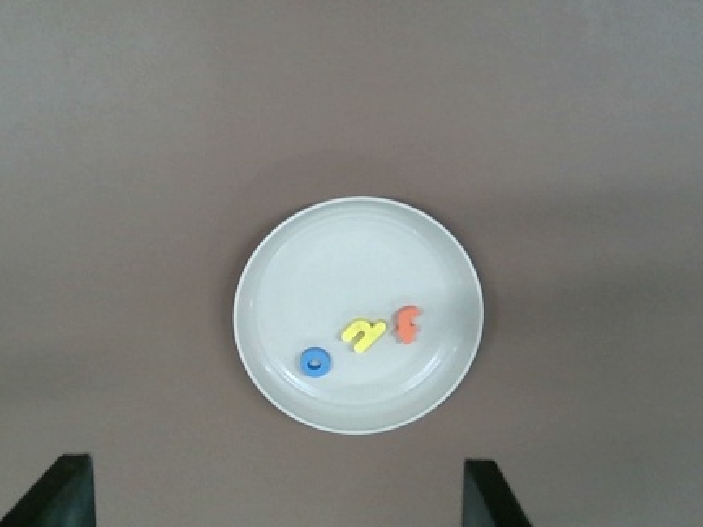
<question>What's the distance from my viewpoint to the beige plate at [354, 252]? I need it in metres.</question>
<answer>0.508</answer>
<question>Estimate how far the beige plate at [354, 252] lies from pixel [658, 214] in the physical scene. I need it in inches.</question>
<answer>9.8</answer>
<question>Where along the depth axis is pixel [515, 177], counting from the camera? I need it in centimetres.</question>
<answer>50.3</answer>
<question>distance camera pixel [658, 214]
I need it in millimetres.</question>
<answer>518</answer>
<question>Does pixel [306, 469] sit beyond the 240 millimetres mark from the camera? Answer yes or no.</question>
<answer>Yes</answer>
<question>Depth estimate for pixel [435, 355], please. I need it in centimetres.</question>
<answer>52.8</answer>
